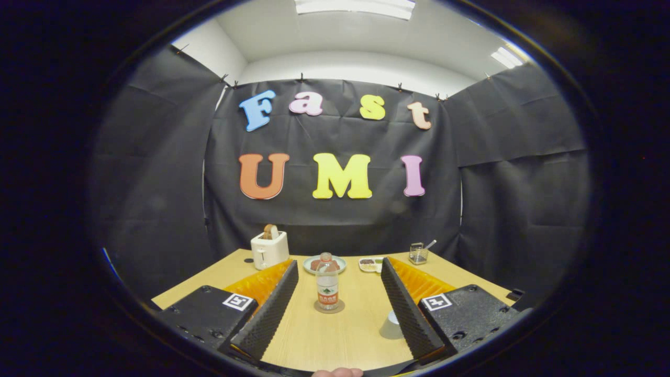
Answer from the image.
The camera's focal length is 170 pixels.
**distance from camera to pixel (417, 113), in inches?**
43.9 inches

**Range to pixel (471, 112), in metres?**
0.875 metres

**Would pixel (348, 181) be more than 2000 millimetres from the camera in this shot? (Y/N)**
N

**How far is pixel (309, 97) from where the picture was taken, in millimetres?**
1028 millimetres

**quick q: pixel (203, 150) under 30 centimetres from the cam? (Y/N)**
N

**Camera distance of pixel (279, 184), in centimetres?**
94.2 centimetres

